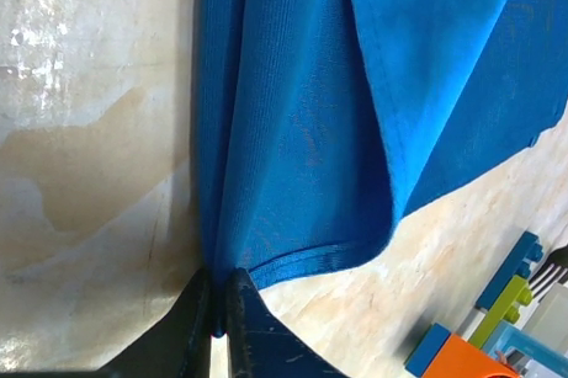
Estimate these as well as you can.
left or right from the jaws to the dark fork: right
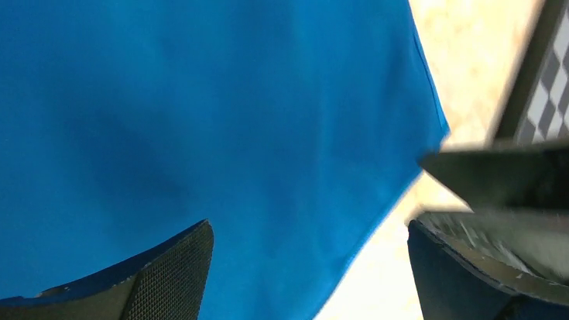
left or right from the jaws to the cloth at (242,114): left
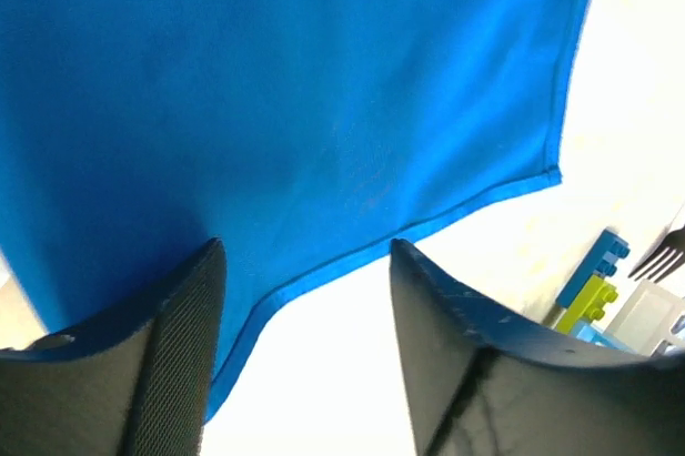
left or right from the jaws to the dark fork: right
